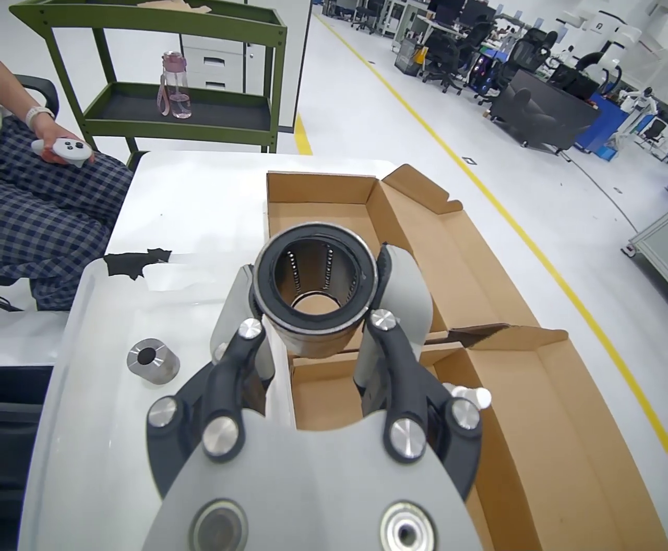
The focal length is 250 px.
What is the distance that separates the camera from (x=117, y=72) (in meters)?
1.921

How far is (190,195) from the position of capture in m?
0.473

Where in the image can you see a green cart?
(157, 63)

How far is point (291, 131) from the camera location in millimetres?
1865

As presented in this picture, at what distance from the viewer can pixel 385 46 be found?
4.562m

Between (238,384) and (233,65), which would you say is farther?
(233,65)

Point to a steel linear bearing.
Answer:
[313,290]

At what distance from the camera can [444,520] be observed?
45 millimetres

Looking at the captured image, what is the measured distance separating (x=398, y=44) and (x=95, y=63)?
4.617 meters

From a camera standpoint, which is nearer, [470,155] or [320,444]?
[320,444]

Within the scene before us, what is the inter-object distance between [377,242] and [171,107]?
40.14 inches

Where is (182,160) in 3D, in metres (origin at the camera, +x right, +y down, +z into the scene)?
(-0.304, -0.228, 0.527)

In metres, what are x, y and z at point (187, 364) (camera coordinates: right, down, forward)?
(-0.169, 0.120, 0.306)

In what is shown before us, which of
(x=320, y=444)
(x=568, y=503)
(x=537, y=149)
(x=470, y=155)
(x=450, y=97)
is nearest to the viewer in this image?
(x=320, y=444)

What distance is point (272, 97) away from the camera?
32.51 inches

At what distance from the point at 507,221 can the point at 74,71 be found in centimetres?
363.5

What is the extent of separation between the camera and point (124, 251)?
382 mm

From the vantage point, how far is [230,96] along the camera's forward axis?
1059 millimetres

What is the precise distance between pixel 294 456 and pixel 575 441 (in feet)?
1.622
